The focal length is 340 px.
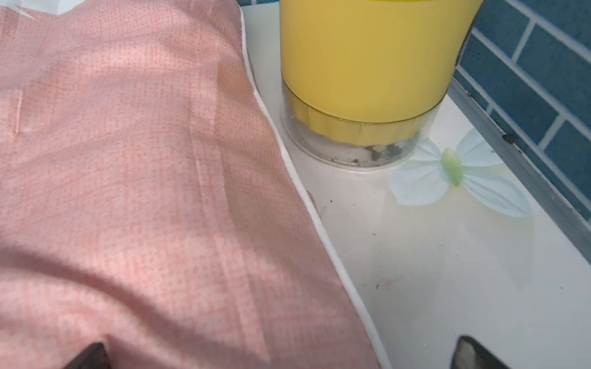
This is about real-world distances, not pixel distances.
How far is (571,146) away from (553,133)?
1.6 centimetres

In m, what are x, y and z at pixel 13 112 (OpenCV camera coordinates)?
(-0.129, -0.031, 0.144)

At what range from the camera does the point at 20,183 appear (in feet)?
0.410

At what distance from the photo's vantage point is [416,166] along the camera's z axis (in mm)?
251

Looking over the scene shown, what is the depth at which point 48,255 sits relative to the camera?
0.106 m

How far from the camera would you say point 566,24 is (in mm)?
268

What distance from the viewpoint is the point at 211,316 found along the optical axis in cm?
10.2

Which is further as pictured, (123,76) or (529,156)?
(529,156)

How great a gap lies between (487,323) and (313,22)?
17.0cm

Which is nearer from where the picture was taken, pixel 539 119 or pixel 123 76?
pixel 123 76

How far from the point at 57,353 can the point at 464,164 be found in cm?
25.2

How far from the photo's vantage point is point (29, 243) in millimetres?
107

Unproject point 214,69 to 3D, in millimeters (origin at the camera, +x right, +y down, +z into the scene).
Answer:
(-45, -60, 184)

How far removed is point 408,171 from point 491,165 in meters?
0.060

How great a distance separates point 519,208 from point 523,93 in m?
0.135

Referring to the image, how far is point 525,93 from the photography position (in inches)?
12.51

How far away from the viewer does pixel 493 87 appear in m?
0.351

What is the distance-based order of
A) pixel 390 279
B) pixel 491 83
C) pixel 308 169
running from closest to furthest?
1. pixel 390 279
2. pixel 308 169
3. pixel 491 83

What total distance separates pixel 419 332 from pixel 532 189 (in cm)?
13.8

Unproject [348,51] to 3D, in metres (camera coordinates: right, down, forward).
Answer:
(0.027, -0.064, 0.176)

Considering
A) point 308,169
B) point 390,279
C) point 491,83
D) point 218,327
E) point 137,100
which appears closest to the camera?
point 218,327

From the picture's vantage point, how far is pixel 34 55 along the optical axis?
0.600 feet

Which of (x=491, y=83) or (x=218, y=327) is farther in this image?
(x=491, y=83)
